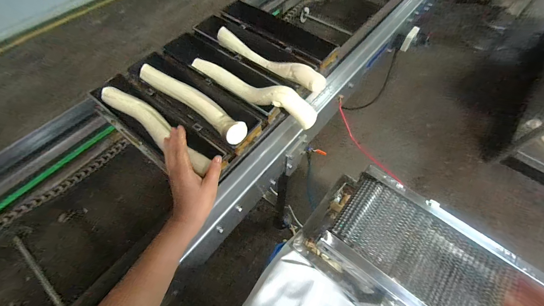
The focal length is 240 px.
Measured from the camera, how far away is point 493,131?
1338 millimetres

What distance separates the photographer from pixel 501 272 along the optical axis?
483 millimetres

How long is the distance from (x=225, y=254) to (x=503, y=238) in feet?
4.781

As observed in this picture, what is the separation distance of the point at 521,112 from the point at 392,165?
2.529 feet

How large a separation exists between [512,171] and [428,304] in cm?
131.0

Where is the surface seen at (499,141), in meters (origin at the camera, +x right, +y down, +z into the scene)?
(1.254, -0.063, 1.331)

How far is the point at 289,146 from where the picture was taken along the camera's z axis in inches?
25.10

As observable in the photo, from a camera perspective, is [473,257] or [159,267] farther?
[473,257]

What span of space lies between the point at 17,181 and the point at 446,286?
95.1 centimetres

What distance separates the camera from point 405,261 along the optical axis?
0.496 m

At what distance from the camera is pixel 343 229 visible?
1.708 ft

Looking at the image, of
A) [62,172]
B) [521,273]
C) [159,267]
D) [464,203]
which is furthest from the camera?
[464,203]

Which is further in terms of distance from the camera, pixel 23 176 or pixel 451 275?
pixel 23 176

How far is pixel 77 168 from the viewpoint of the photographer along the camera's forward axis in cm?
68.9

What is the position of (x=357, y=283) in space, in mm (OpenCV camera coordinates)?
(204, 312, 578)

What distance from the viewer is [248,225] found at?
4.283 ft

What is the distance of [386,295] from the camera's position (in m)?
0.478

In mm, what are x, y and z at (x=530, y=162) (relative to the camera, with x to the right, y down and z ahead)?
(1374, 52, 1282)

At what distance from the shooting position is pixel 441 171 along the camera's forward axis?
4.768 ft

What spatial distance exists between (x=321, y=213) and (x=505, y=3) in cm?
232.6

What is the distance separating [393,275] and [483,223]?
1.232m

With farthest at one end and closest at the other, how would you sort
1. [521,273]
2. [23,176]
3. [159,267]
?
1. [23,176]
2. [521,273]
3. [159,267]
